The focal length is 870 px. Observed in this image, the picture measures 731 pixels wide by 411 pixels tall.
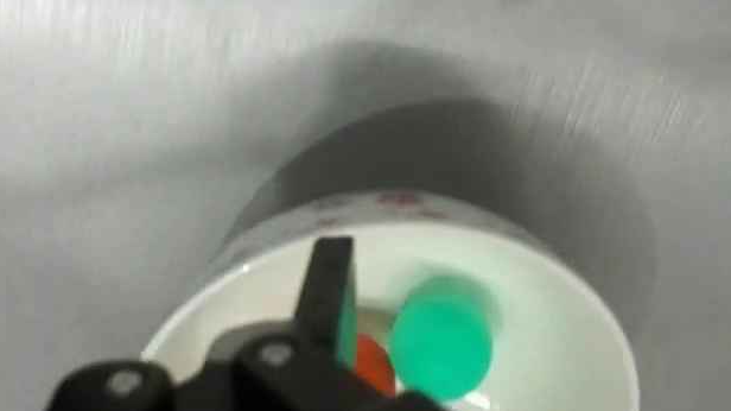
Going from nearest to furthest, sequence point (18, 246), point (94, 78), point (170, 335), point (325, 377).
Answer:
point (325, 377)
point (170, 335)
point (94, 78)
point (18, 246)

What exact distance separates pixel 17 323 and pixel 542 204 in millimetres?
211

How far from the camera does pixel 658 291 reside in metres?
0.379

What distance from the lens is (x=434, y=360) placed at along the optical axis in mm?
333

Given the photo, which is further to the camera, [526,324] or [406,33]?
[526,324]

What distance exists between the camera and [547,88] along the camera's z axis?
32.2 centimetres

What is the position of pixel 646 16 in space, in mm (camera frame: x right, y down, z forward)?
(103, -69, 310)

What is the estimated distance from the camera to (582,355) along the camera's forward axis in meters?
0.325

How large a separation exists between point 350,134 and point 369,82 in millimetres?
22

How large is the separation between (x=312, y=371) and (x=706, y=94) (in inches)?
10.43

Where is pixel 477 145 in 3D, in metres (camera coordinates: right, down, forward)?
(0.043, -0.023, 0.331)

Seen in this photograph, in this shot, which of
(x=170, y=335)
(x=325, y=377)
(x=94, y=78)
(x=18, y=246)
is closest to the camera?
(x=325, y=377)

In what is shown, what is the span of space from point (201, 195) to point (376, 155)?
0.067 metres

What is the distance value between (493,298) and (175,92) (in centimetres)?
14.5

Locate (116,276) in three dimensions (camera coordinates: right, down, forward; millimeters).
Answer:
(-95, 27, 343)

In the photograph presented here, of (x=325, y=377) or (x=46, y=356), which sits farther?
(x=46, y=356)

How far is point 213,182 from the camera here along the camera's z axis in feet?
1.073

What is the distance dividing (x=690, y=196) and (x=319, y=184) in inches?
6.04

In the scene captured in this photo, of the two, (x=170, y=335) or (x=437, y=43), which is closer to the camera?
(x=170, y=335)

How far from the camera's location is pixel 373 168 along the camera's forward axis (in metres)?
0.332

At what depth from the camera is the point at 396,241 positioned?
33.3 cm

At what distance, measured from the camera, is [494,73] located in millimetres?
316

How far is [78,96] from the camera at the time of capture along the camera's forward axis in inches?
11.96
